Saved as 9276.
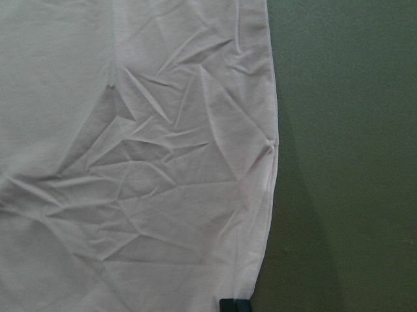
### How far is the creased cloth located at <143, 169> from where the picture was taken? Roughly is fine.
Approx. 210 mm.

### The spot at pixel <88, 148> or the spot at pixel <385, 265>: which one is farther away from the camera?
The spot at pixel <88, 148>.

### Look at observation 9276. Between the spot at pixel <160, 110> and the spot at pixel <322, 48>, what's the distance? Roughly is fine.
Approx. 118 mm.

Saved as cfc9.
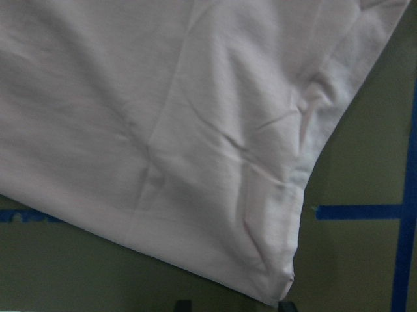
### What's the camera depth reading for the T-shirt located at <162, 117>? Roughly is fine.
Approx. 182 mm.

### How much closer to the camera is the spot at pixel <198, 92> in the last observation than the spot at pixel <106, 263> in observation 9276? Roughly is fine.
30 mm.

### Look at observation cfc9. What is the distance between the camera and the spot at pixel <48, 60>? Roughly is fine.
Approx. 184 mm.

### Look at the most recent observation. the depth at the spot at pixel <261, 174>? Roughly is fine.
Approx. 174 mm.

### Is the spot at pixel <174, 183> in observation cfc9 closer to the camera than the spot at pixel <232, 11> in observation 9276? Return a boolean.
True

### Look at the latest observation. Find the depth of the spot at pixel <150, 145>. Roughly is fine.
Approx. 183 mm.

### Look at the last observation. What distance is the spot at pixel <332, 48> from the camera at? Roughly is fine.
Approx. 170 mm.

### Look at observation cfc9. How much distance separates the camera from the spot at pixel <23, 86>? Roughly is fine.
Approx. 188 mm.

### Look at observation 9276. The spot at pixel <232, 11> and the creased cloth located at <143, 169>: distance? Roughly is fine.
Approx. 128 mm.

